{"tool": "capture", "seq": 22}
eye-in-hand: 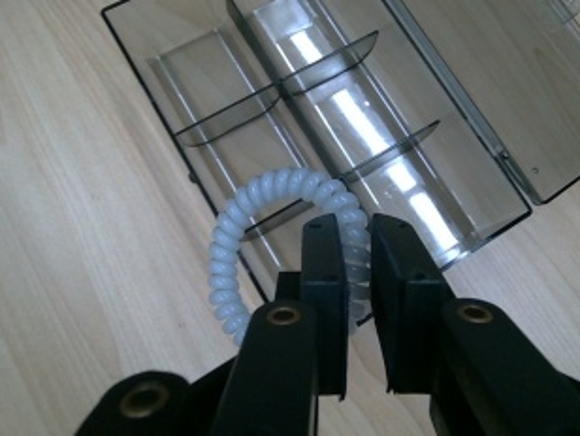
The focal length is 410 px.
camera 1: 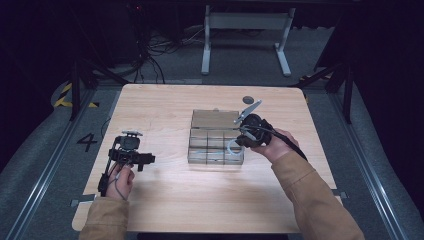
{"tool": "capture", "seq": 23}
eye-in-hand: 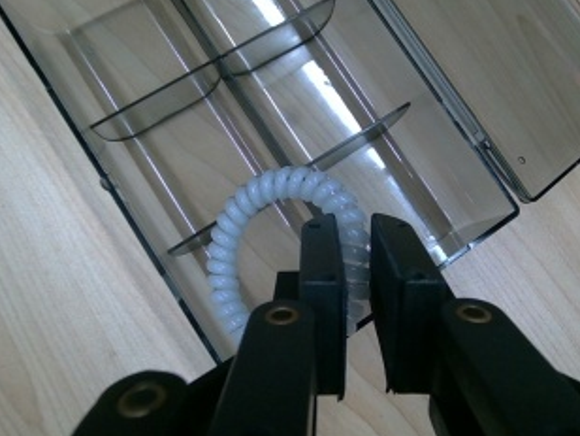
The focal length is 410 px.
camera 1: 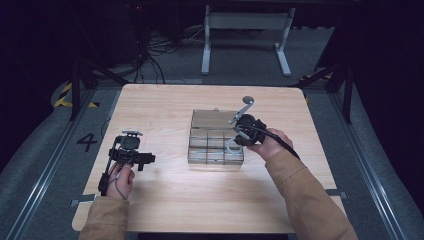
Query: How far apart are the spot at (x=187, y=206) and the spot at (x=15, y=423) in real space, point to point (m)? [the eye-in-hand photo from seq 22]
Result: 0.130 m
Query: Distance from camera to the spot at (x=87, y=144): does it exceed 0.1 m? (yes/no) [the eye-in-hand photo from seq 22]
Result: yes
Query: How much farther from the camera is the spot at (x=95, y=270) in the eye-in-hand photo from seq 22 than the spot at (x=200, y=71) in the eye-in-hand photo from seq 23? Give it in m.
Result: 0.042 m
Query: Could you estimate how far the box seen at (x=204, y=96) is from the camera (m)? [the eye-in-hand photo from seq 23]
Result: 0.197 m
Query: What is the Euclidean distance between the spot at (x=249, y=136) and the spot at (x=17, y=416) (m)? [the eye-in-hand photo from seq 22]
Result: 0.178 m
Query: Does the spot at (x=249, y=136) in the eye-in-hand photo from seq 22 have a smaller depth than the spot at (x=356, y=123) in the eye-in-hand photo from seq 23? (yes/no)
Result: no
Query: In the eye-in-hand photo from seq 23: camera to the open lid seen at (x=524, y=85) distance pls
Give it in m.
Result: 0.206 m
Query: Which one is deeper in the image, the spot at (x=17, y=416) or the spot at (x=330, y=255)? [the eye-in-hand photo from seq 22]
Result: the spot at (x=17, y=416)
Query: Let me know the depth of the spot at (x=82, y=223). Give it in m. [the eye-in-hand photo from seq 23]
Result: 0.188 m
